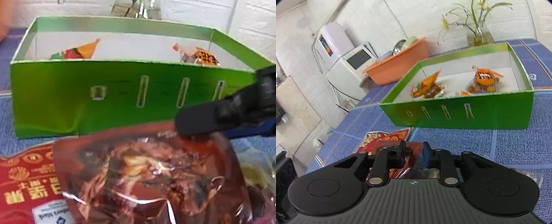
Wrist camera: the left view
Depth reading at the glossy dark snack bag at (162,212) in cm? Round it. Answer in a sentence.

It's roughly 13 cm from the lens.

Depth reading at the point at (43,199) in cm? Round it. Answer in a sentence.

It's roughly 16 cm from the lens.

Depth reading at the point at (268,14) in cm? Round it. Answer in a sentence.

It's roughly 77 cm from the lens.

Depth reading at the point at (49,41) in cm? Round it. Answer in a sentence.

It's roughly 40 cm from the lens.

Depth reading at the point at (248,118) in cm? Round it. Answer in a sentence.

It's roughly 14 cm from the lens.

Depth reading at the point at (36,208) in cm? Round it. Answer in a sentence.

It's roughly 15 cm from the lens.

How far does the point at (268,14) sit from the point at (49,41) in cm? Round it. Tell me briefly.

Straight line: 64 cm.

